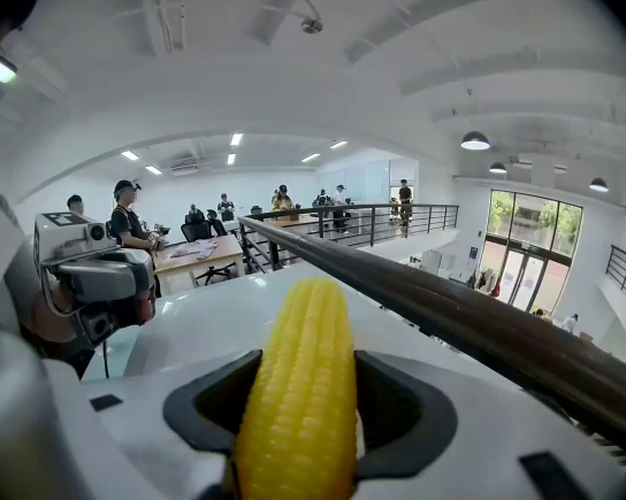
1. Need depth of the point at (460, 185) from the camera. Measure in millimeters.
Approx. 5216 millimeters
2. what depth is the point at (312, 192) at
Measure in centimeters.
Approx. 690.3 centimeters
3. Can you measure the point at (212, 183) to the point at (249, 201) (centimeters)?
Approx. 148.4 centimeters
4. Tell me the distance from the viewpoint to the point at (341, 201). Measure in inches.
Approx. 222.6 inches
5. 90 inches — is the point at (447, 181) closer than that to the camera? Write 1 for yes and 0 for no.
0
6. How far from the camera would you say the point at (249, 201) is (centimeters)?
Approx. 616.7 centimeters
